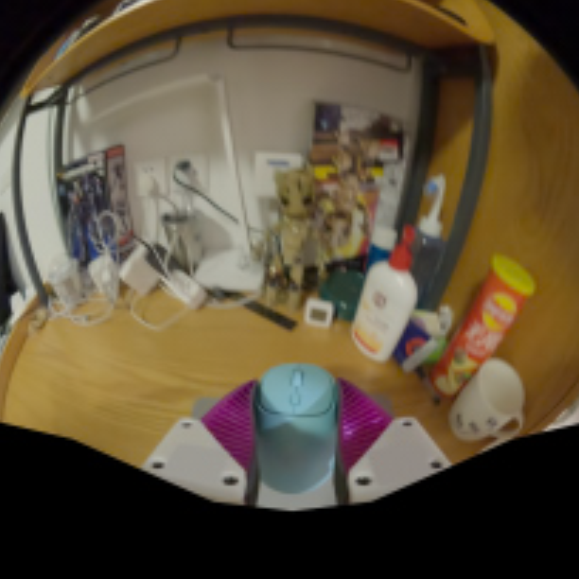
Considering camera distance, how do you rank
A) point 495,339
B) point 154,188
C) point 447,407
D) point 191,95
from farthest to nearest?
point 154,188
point 191,95
point 447,407
point 495,339

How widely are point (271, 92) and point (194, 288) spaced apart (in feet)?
1.498

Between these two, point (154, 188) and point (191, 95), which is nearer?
point (191, 95)

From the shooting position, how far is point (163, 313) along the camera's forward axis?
1.534ft

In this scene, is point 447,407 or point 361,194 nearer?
point 447,407

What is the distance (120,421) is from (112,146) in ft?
2.065

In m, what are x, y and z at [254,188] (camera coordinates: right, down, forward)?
(-0.078, -0.220, 0.510)

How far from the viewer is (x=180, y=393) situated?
0.335 metres

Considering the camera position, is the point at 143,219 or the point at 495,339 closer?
the point at 495,339

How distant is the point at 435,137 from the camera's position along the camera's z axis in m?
0.423

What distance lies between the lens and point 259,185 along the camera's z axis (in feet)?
1.658

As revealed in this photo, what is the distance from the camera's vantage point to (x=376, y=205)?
1.680 ft

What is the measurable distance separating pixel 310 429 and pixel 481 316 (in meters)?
0.281

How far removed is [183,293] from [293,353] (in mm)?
251

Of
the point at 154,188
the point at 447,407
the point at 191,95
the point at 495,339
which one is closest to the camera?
the point at 495,339

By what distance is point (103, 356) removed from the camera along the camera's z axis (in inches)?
14.15

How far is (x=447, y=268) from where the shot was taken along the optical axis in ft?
1.408

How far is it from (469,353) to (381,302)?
6.27 inches

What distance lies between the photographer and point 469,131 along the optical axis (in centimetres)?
30.6

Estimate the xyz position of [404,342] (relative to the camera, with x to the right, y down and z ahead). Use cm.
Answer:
(20.8, 9.6, 41.0)

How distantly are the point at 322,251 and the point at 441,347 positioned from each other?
317mm

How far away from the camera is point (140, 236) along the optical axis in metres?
0.602

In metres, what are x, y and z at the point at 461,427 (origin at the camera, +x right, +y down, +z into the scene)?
(0.252, 0.205, 0.253)
